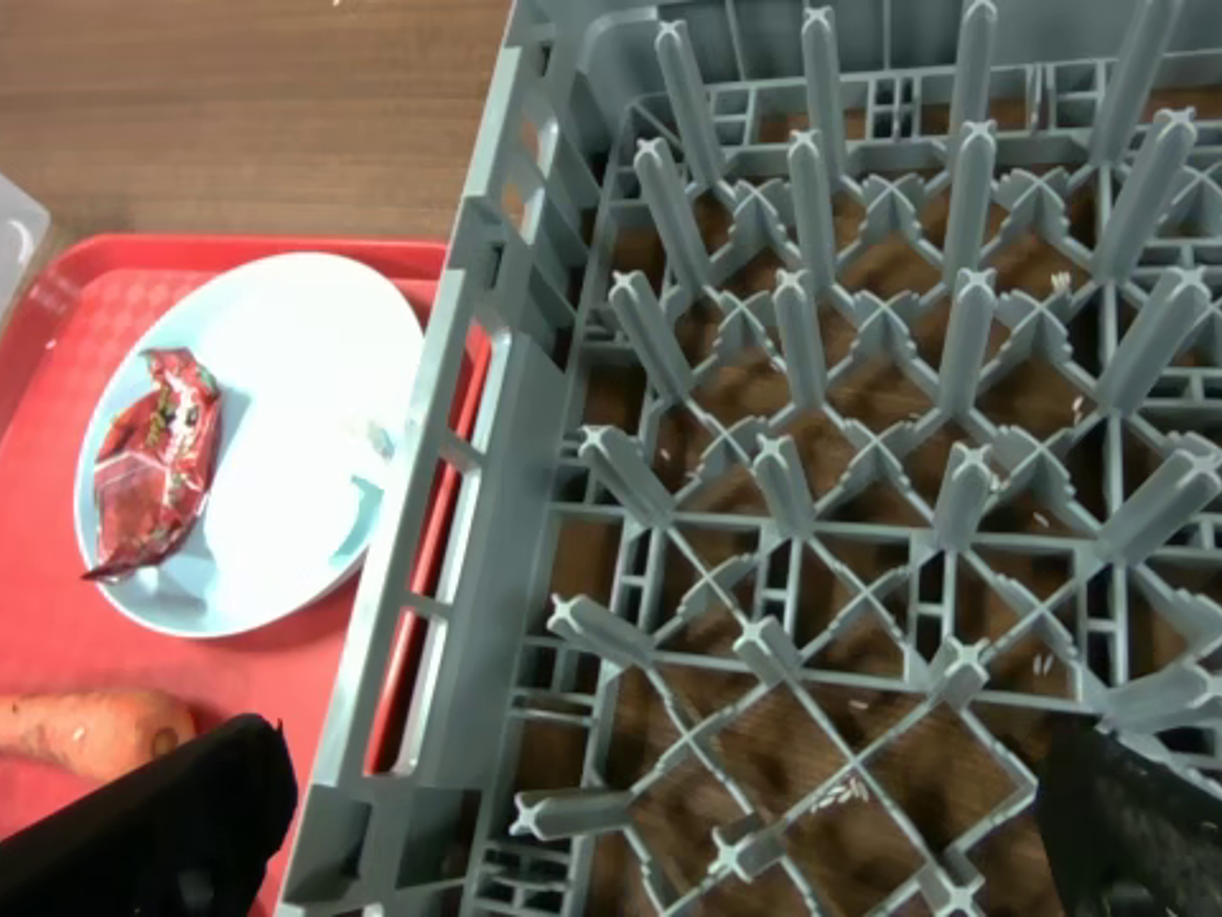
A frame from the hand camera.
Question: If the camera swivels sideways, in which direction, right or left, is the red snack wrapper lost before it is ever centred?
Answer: right

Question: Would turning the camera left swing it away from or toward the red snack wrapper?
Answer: toward

